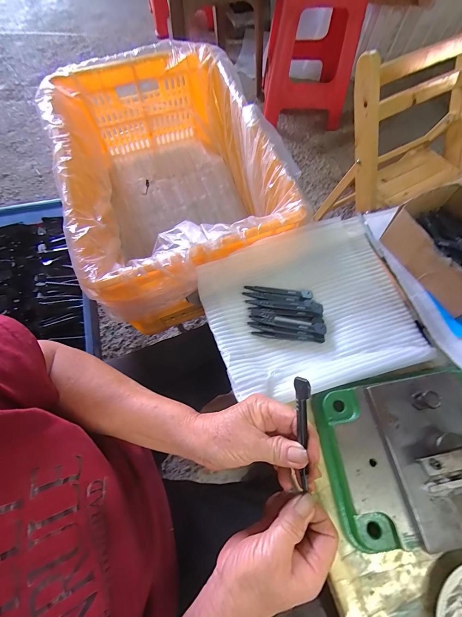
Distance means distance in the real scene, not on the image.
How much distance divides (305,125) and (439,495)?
1358 millimetres

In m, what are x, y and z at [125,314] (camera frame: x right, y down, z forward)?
(-0.174, 0.010, 0.462)

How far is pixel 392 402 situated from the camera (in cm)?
30.4

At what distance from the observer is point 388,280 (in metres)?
0.416

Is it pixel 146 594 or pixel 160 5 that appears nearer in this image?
pixel 146 594

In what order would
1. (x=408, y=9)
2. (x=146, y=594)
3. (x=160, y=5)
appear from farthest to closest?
(x=160, y=5) → (x=408, y=9) → (x=146, y=594)

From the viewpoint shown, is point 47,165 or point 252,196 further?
point 47,165

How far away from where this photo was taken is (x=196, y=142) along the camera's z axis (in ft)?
2.358

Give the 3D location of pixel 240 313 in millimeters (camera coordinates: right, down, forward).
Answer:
(13, 7, 392)

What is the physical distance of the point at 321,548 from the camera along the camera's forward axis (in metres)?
0.225

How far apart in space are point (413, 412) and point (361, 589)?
183mm

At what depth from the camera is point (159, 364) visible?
45.3 cm

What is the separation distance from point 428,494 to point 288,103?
55.03 inches

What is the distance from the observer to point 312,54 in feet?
3.882

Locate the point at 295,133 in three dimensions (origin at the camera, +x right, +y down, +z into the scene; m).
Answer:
(0.285, -0.768, 1.232)

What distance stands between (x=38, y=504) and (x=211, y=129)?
2.339ft

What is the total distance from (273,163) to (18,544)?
0.518 metres

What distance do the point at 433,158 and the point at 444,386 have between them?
32.10 inches

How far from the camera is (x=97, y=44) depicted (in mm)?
1402

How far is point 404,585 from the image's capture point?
284 mm

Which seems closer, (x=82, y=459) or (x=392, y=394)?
(x=82, y=459)

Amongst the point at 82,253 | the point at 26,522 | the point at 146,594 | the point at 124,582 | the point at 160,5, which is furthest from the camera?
the point at 160,5

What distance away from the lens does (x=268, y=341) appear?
0.379 m
